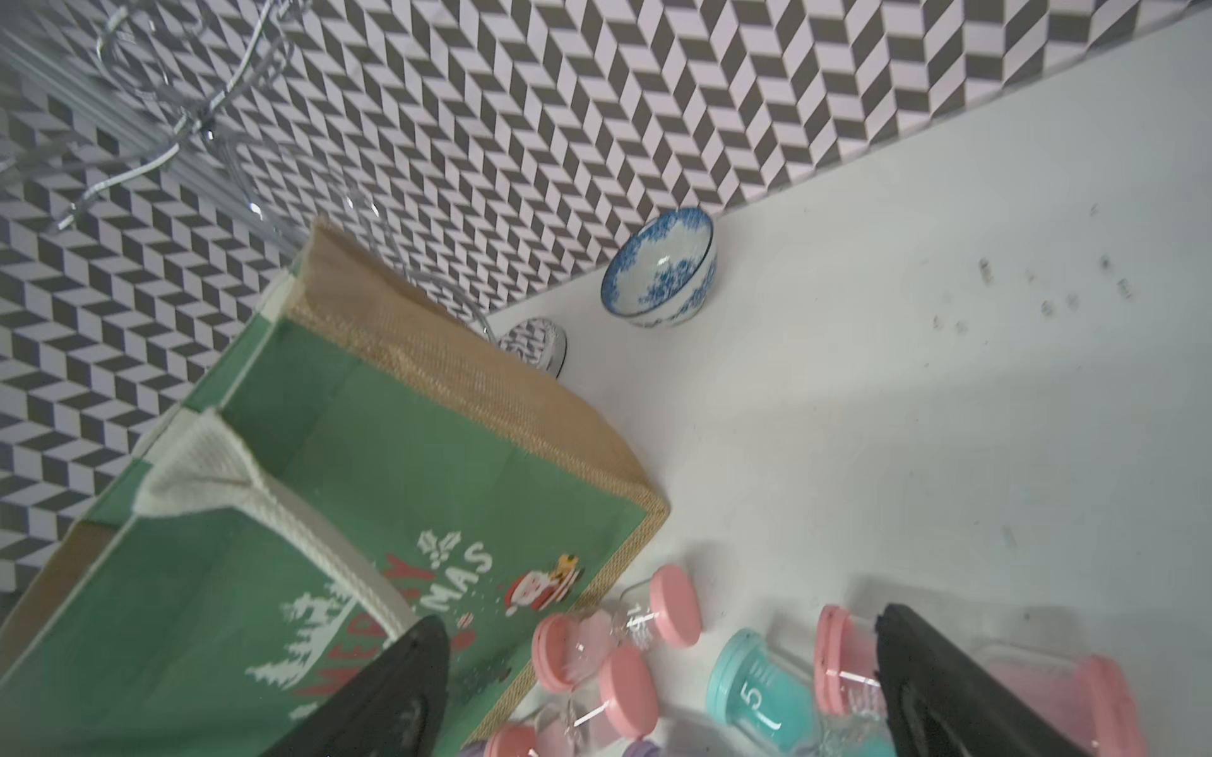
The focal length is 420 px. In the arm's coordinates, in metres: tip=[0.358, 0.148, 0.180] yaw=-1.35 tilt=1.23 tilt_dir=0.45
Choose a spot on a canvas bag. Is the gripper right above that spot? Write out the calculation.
Canvas bag: at (439, 463)
Where the gripper would land: (817, 707)
Error right in the picture ~ -0.129 m
Error up in the picture ~ 0.089 m
Picture right, in the arm's axes = (cos(yaw), sin(yaw)) = (cos(-1.35), sin(-1.35)) = (0.219, -0.976)
Picture up, in the arm's axes = (-sin(yaw), cos(yaw)) = (0.976, 0.219)
Move = error right * picture right + error up * picture up = -0.129 * (0.219, -0.976) + 0.089 * (0.976, 0.219) = (0.059, 0.145) m
Target = tip + move = (0.358, 0.148) + (0.059, 0.145) = (0.417, 0.293) m
Distance to move = sqrt(0.059**2 + 0.145**2) = 0.157 m
Lined up (within 0.02 m)? 0.157 >= 0.02, so no
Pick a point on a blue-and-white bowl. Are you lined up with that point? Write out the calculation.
Blue-and-white bowl: at (658, 279)
Where the gripper would land: (817, 707)
Error right in the picture ~ -0.074 m
Error up in the picture ~ 0.360 m
Picture right, in the arm's axes = (cos(yaw), sin(yaw)) = (cos(-1.35), sin(-1.35)) = (0.219, -0.976)
Picture up, in the arm's axes = (-sin(yaw), cos(yaw)) = (0.976, 0.219)
Move = error right * picture right + error up * picture up = -0.074 * (0.219, -0.976) + 0.360 * (0.976, 0.219) = (0.335, 0.151) m
Target = tip + move = (0.358, 0.148) + (0.335, 0.151) = (0.693, 0.299) m
Distance to move = sqrt(0.335**2 + 0.151**2) = 0.367 m
Lined up (within 0.02 m)? 0.367 >= 0.02, so no
